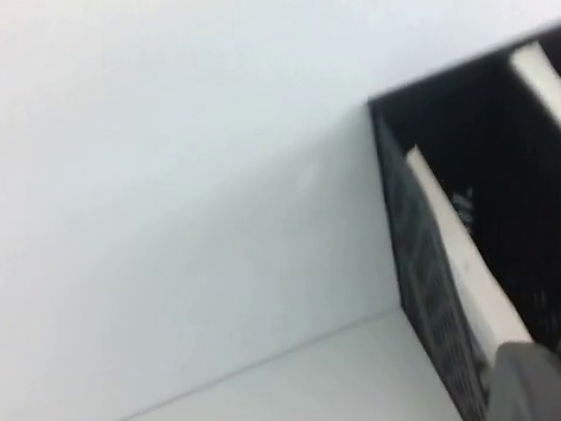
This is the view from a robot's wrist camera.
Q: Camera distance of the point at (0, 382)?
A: ~0.554 metres.
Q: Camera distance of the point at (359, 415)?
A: ~0.626 metres.
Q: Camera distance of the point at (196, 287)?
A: ~0.556 metres.
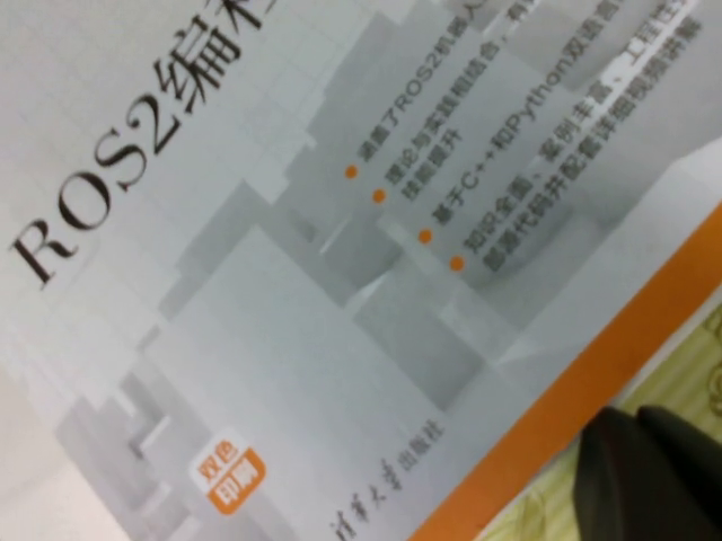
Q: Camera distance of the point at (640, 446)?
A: ~0.101 metres.
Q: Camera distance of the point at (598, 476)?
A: ~0.105 metres.
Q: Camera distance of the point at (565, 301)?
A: ~0.122 metres.
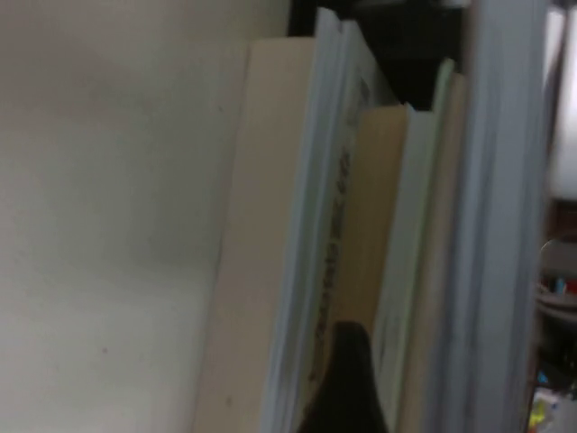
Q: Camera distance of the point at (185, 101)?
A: ~0.222 metres.
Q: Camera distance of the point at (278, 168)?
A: ~0.238 metres.
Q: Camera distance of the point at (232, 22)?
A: ~0.248 metres.
